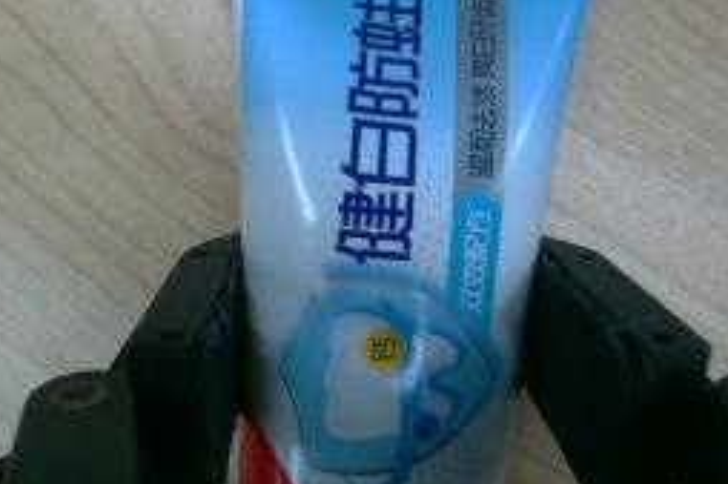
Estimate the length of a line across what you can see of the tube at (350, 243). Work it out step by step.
True size ≈ 3.9 cm
Opposite edges: (242, 243), (540, 243)
Apparent size = 540 − 242 = 298 px
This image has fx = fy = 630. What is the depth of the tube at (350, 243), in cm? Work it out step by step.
Distance from the camera = focal length × true size / apparent size = 630 × 3.9 / 298 = 8.2 cm
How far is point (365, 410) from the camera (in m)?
0.074
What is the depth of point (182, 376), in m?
0.067
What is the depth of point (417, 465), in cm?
7.5
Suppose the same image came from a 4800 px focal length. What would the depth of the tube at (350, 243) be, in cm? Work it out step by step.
Distance from the camera = focal length × true size / apparent size = 4800 × 3.9 / 298 = 62.8 cm
